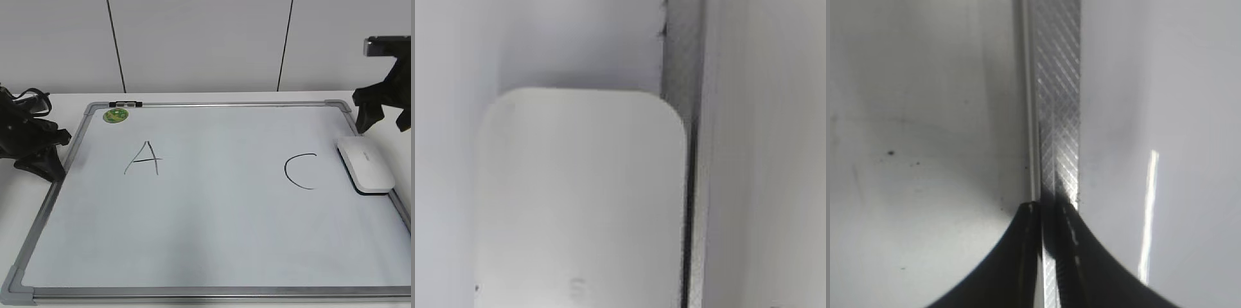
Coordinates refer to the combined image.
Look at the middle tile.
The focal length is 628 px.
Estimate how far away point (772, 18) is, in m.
0.208
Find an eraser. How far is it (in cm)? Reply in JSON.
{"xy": [578, 300], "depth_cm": 20.6}
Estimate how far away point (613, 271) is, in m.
0.206
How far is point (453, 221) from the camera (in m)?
0.216
